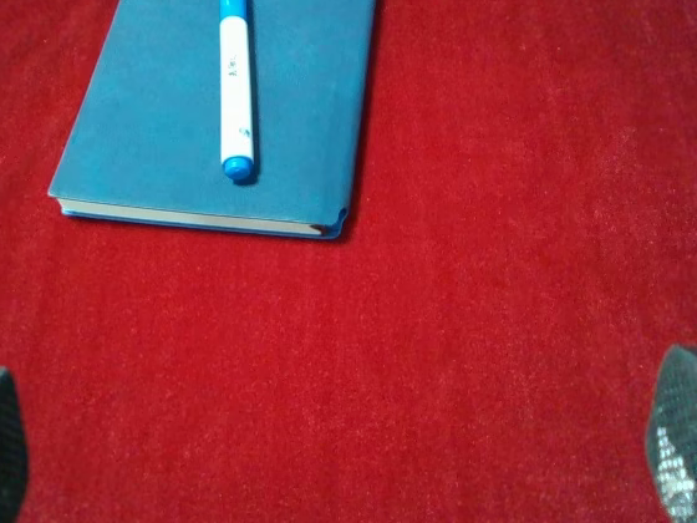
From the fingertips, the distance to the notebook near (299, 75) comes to 319 mm.
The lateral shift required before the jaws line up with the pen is 40 mm to the left.
